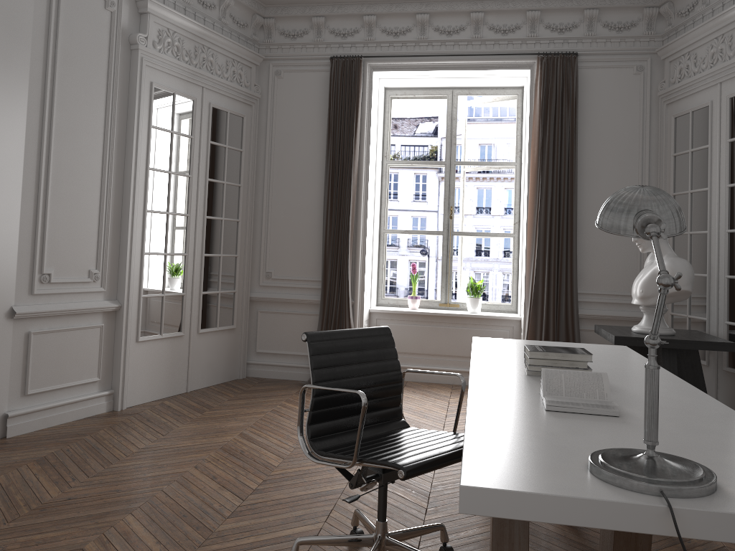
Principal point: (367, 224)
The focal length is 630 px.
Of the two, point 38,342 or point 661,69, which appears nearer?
point 38,342

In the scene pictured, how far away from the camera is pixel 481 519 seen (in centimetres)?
301

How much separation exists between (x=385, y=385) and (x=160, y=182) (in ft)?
10.4

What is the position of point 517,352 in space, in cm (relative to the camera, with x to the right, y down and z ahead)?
(78, 67, 332)

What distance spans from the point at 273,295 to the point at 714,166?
397 centimetres

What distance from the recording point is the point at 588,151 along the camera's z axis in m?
5.76

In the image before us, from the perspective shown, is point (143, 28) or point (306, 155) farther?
point (306, 155)

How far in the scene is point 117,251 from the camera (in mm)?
4768

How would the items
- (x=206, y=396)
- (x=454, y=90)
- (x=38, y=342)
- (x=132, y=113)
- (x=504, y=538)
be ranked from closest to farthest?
1. (x=504, y=538)
2. (x=38, y=342)
3. (x=132, y=113)
4. (x=206, y=396)
5. (x=454, y=90)

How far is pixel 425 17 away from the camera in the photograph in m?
5.98

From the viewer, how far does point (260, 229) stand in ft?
20.5

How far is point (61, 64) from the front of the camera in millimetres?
4310

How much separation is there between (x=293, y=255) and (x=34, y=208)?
2540 mm

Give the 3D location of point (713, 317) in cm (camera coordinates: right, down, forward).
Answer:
(260, 70, 477)

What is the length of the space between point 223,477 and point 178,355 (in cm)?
206

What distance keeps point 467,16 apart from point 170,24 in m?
2.69

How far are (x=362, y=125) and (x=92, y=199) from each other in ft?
8.45

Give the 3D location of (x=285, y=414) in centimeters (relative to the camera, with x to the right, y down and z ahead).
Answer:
(-62, 144, 479)

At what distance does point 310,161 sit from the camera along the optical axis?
6.21 metres

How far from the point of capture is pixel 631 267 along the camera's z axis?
18.5 feet

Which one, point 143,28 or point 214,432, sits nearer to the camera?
point 214,432

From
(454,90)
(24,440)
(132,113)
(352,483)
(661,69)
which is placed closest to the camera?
(352,483)

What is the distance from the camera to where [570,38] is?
228 inches
